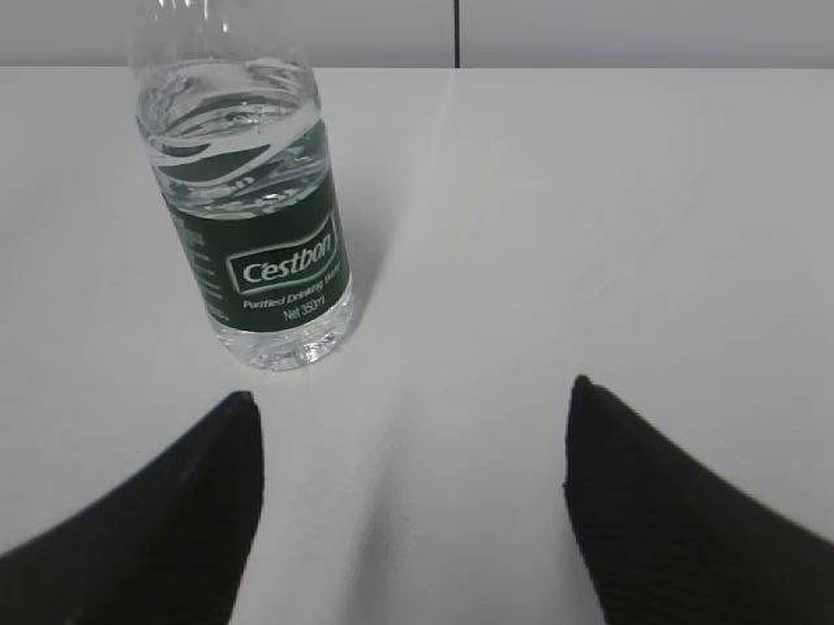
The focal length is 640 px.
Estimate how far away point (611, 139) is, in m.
0.387
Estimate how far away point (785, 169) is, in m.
0.350
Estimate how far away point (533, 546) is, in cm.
20.5
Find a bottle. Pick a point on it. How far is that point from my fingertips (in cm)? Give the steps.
Where the fingertips would meet: pixel (413, 423), depth ≈ 12.1 cm
Bottle: pixel (249, 216), depth ≈ 21.2 cm
Ahead = object depth - fingertip depth = 21.2 - 12.1 = 9.1 cm
Right of the fingertips ≈ -5.5 cm
Down from the fingertips ≈ -4.9 cm
Straight-line distance = √(ahead² + right² + down²) = √(9.1² + (-5.5)² + (-4.9)²) = 11.7 cm
